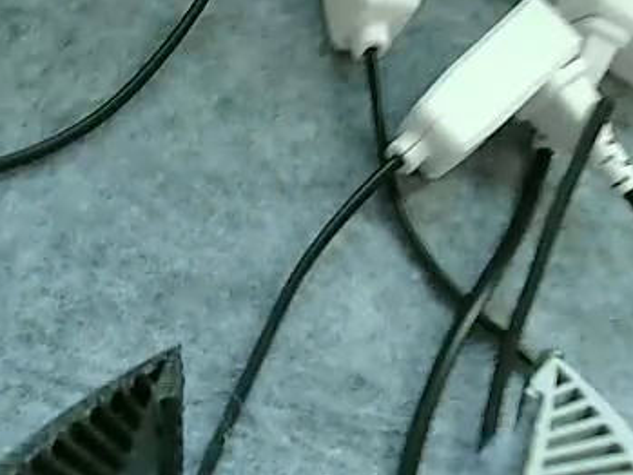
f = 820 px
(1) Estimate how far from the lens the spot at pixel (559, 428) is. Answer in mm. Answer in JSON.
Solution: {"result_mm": 109}
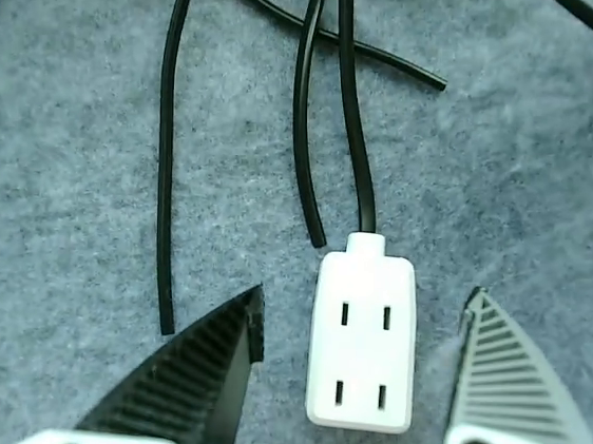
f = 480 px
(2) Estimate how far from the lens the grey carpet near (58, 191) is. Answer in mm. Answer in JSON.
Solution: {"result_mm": 166}
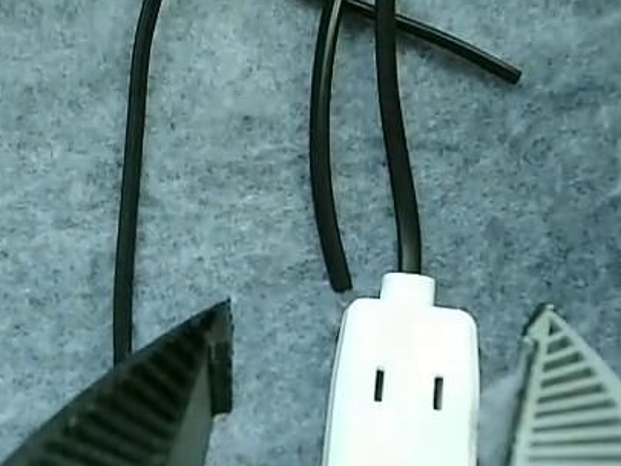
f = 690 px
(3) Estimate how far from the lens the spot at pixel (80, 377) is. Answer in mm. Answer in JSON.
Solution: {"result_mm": 164}
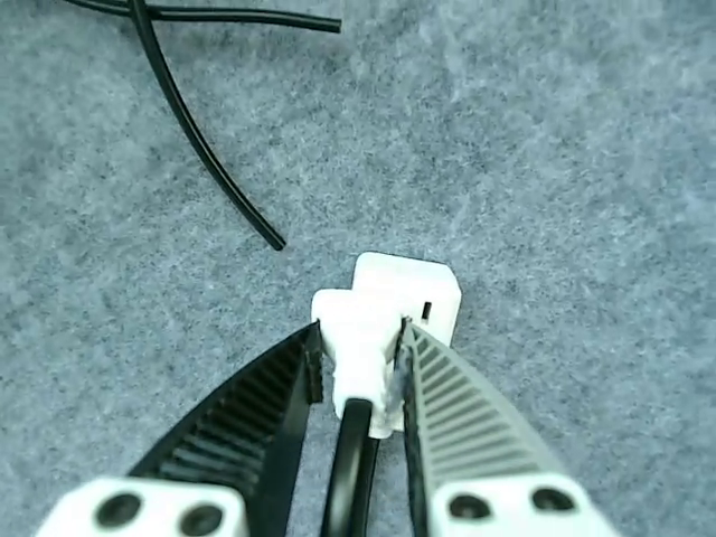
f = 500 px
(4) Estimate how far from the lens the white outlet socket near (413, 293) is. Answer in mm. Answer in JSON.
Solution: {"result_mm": 142}
